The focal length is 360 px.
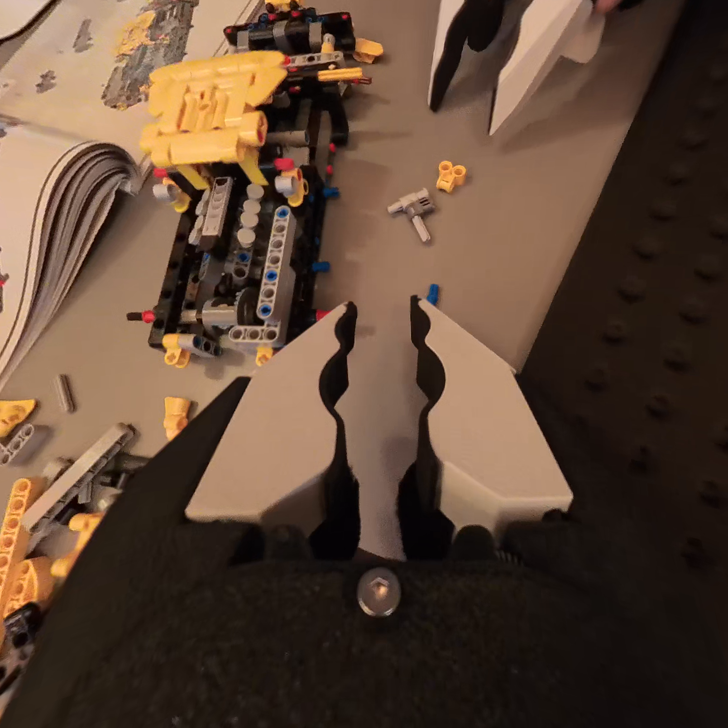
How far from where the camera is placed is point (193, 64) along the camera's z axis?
0.549 feet

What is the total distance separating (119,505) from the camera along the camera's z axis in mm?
69

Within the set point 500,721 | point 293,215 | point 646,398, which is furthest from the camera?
point 293,215

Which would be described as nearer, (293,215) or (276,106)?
(293,215)

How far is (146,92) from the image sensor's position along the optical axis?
0.260 meters

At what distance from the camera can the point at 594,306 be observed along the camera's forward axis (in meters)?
0.150

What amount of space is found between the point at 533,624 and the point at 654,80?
27.0 centimetres

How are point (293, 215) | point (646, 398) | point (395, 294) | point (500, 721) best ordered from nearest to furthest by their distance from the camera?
point (500, 721), point (646, 398), point (293, 215), point (395, 294)

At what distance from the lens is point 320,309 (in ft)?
0.585

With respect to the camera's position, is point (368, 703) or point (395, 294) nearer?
point (368, 703)

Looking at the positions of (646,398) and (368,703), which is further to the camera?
(646,398)

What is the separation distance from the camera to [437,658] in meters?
0.046

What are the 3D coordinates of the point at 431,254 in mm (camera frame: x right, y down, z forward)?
(37, -60, 191)

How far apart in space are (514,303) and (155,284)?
20.4 cm

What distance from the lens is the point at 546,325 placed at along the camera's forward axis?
0.162 meters

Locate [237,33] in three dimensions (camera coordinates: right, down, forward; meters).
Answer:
(-0.083, -0.220, 0.231)

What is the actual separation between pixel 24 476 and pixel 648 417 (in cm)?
29.6

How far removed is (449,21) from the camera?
178 millimetres

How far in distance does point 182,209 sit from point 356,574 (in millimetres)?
201

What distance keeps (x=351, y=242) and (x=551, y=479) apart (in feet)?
0.550

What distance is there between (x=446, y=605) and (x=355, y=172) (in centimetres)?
22.2

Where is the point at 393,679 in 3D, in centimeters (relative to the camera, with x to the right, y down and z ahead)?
(0.4, 3.6, 4.5)

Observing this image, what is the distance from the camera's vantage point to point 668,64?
0.175 m
